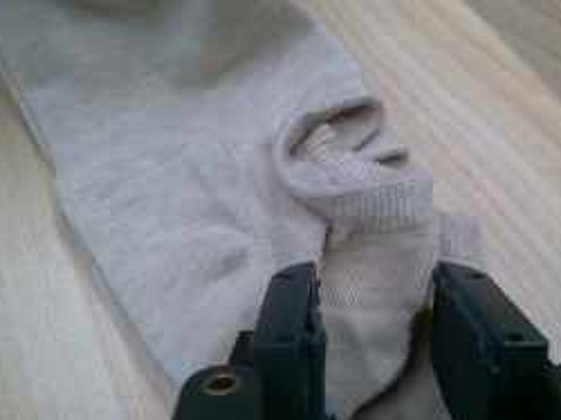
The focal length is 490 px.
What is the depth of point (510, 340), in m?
0.069
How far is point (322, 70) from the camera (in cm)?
13.3
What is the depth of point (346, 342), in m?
0.095
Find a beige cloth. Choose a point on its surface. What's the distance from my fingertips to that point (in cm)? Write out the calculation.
Where the fingertips would meet: at (372, 298), depth: about 11.2 cm
Beige cloth: at (200, 106), depth: about 13.6 cm
Ahead = object depth - fingertip depth = 13.6 - 11.2 = 2.4 cm
Right of the fingertips: about -4.6 cm
Down from the fingertips: about -5.2 cm
Straight-line distance = sqrt(ahead^2 + right^2 + down^2) = sqrt(2.4^2 + (-4.6)^2 + (-5.2)^2) = 7.3 cm
